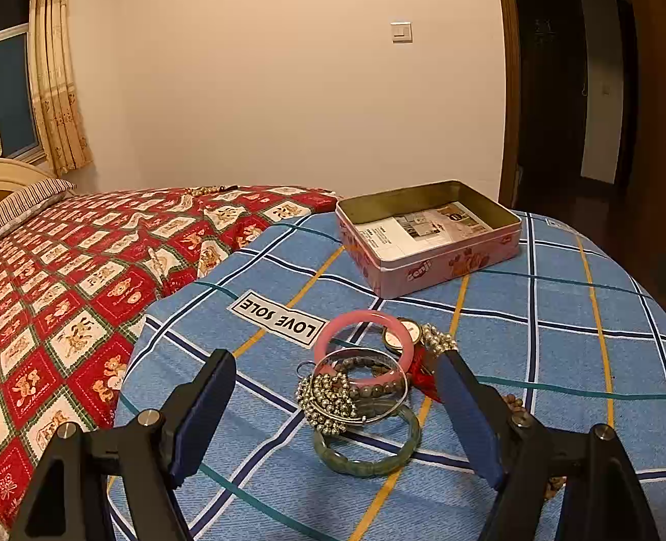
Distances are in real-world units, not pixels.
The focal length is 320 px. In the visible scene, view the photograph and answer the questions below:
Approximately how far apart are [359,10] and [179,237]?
4.127 feet

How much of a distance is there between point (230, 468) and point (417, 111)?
1.392 meters

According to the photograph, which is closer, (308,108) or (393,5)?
(393,5)

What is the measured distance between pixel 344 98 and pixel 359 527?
4.851 ft

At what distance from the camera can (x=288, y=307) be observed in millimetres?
312

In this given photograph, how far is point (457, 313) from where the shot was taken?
0.286 meters

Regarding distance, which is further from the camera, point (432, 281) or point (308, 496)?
point (432, 281)

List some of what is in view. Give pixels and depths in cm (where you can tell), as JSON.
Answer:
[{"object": "small watch", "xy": [411, 330], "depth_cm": 25.9}, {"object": "blue checked cloth", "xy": [560, 367], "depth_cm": 20.5}, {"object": "green bangle", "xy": [367, 454]}, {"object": "pink bangle", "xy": [331, 334]}, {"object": "striped pillow", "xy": [24, 204]}, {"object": "thin silver bangle", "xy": [399, 395]}]

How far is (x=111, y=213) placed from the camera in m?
0.725

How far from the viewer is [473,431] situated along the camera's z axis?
0.246 feet

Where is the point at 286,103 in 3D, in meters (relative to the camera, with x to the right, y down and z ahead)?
(-0.226, -0.819, 1.380)

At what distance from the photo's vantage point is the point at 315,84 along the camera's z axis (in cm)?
128.5

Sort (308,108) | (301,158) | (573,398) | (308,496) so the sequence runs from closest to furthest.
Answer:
1. (308,496)
2. (573,398)
3. (308,108)
4. (301,158)

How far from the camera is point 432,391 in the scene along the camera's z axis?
0.678 ft

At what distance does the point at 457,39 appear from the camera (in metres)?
0.962

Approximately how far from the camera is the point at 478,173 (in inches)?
49.64

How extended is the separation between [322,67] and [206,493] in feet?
4.983

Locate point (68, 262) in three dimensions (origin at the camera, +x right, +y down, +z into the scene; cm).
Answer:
(-56.8, -1.7, 49.9)
